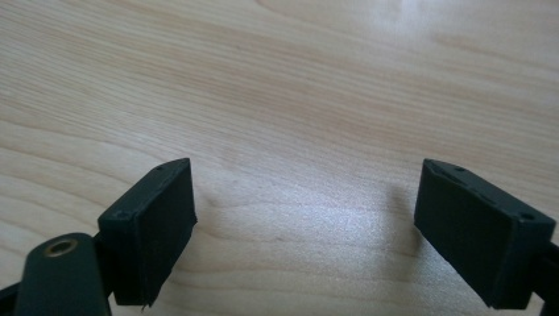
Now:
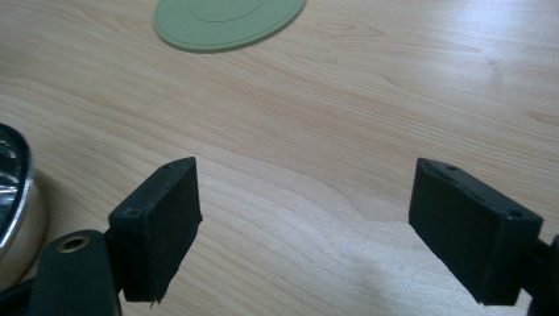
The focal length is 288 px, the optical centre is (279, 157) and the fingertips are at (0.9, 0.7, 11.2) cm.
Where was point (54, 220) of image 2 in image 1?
out of view
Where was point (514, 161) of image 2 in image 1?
[412, 100]
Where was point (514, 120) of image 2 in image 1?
[414, 45]
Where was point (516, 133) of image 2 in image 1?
[415, 63]
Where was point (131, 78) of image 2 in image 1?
out of view
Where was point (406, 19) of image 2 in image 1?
out of view
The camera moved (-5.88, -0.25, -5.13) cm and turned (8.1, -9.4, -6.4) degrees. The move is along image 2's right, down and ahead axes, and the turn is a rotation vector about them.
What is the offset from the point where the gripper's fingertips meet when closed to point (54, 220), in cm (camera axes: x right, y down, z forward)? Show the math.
In image 1: out of view, so can't triangulate
Estimated depth ≈ 18.8 cm
Right of the camera = (x - centre x) × depth / focal length = (54 - 279) × 18.8 / 288 = -14.7 cm
Down from the camera = (y - centre y) × depth / focal length = (220 - 157) × 18.8 / 288 = 4.1 cm
Offset = (right, down, depth) - fingertips = (-14.7, 4.1, 18.8) - (0.9, 0.7, 11.2) = (-15.6, 3.4, 7.6) cm
Between the fingers? no
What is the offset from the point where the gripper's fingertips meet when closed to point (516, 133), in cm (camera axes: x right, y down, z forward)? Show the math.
In image 1: (415, 63)
Lens distortion: small
Corrected for the turn = (415, 63) rotated by (-8.1, 9.4, 6.4) degrees = (481, 119)
Disparity in x = 481 - 516 = -35 px
Pixels from centre = 481 - 279 = 202 px
Depth = (focal length × move right - pixels from centre × move ahead) / disparity = (288 × (-5.88) - 202 × (-5.13)) / (-35) = (-1693.44 - (-1036.26)) / (-35) = -657.18 / (-35) = 18.8 cm
Right of the camera ≈ 15.7 cm
Down from the camera ≈ -1.6 cm
Offset = (right, down, depth) - fingertips = (15.7, -1.6, 18.8) - (0.9, 0.7, 11.2) = (14.8, -2.3, 7.6) cm
Between the fingers? no
